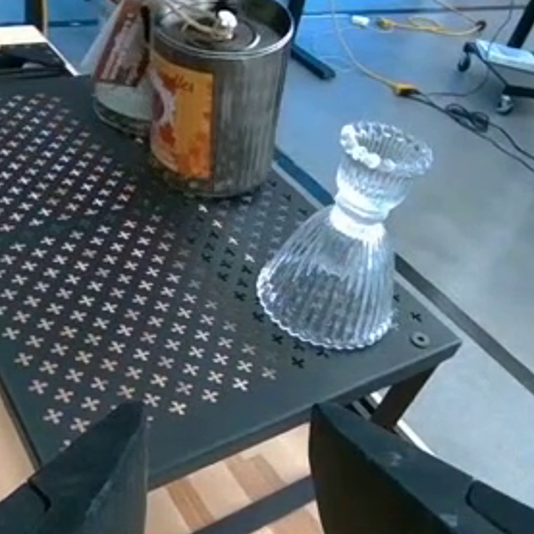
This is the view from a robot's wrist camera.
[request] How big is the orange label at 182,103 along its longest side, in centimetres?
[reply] 5.8 cm
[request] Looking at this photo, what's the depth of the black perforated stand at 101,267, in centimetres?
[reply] 30.9 cm
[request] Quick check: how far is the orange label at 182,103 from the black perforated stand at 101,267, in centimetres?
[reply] 9.9 cm
